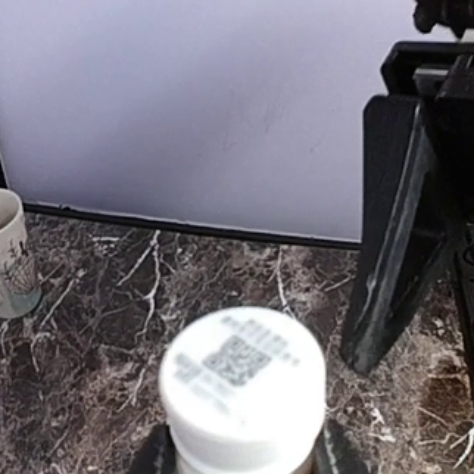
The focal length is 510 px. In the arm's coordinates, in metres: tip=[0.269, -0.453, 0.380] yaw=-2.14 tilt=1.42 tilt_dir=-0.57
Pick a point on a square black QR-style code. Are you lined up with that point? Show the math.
Square black QR-style code: at (236, 361)
Going straight down, the gripper lands at: (247, 444)
Gap right in the image: about -0.003 m
Gap up in the image: about -0.002 m
Image right, in the arm's axes = (cos(yaw), sin(yaw)) = (cos(-2.14), sin(-2.14)) = (-0.539, -0.842)
Image up, in the arm's axes = (-sin(yaw), cos(yaw)) = (0.842, -0.539)
Move = gap right * image right + gap up * image up = -0.003 * (-0.539, -0.842) + (-0.002) * (0.842, -0.539) = (0.000, 0.004) m
Goal = tip + move = (0.269, -0.453) + (0.000, 0.004) = (0.269, -0.449) m
Distance to move = sqrt(0.000^2 + 0.004^2) = 0.004 m
Lined up (within 0.02 m)? 0.004 < 0.02, so yes
